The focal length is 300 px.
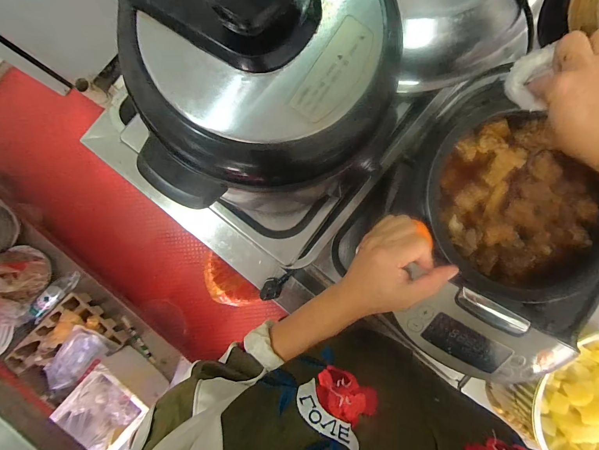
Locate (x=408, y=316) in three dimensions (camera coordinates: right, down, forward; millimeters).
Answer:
(118, 100, 325)

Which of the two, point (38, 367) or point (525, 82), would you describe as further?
point (38, 367)

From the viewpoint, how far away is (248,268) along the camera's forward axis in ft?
1.624

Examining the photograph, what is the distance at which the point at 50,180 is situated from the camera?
45.90 inches

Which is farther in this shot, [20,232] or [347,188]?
[20,232]

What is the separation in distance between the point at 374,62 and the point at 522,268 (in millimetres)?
298

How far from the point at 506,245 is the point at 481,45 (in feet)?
1.027

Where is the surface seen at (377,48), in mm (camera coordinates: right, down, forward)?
(64, -145, 246)

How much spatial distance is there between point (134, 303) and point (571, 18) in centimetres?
143.7

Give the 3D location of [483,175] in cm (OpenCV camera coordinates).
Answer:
(22.9, -6.2, 37.1)

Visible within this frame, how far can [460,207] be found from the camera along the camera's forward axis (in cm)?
36.8

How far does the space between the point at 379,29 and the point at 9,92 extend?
135.3 cm

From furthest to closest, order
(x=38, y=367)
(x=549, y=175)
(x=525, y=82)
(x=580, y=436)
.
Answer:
(x=38, y=367)
(x=580, y=436)
(x=549, y=175)
(x=525, y=82)

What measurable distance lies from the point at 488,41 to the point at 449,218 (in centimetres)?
29.8

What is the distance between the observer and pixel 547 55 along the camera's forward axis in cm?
30.6

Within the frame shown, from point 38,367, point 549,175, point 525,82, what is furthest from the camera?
point 38,367

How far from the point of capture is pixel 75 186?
3.994 feet

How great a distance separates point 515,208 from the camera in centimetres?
36.5

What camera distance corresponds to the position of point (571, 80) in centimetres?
26.8

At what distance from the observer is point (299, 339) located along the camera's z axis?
33.5 cm

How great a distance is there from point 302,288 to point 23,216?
1110 millimetres

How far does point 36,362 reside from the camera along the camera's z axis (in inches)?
37.68

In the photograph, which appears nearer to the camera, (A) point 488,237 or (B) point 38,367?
(A) point 488,237
